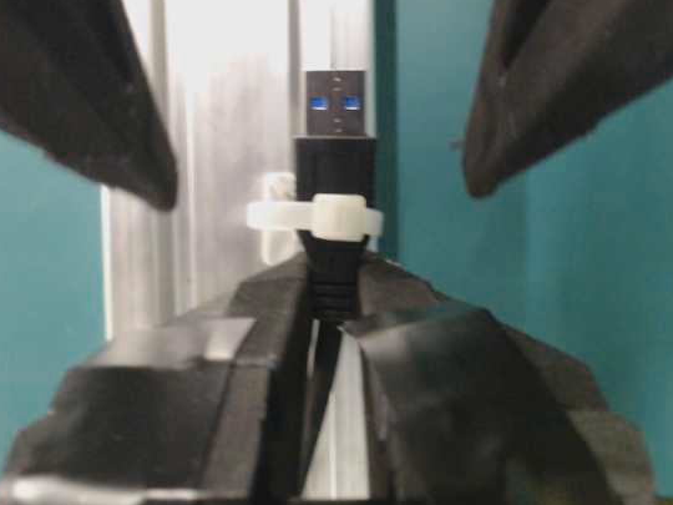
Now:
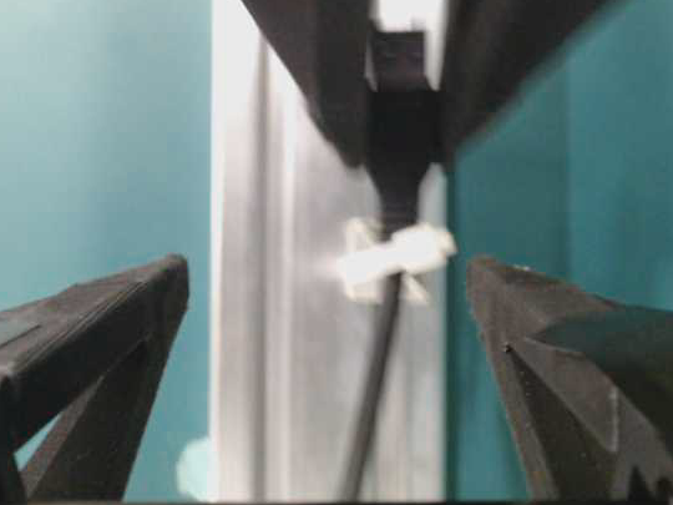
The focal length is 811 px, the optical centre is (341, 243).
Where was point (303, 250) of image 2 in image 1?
[234, 221]
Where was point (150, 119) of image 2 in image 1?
hidden
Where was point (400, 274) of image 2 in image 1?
moved
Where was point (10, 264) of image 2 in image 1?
out of view
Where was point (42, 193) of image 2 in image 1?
out of view
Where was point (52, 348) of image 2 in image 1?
on the gripper
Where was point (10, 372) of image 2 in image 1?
on the gripper
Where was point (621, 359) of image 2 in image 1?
on the gripper
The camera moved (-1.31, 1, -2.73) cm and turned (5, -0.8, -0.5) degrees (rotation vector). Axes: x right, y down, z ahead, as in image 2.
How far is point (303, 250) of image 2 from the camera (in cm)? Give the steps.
Same point in image 1: (234, 221)
Lens distortion: small
Without the rotation = (234, 221) rotated by (-5, 0.8, 0.5) degrees = (245, 291)
Shift in x = 245 - 303 = -58 px
Pixels from centre = 245 - 341 = -96 px
Depth = (focal length * move right - pixels from centre * move ahead) / shift = (811 * (-1.31) - (-96) * (-2.73)) / (-58) = (-1062.41 - 262.08) / (-58) = -1324.49 / (-58) = 22.8 cm
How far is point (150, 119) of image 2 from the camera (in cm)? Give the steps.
Same point in image 1: hidden, so can't triangulate
Depth by eye ~ 23.4 cm
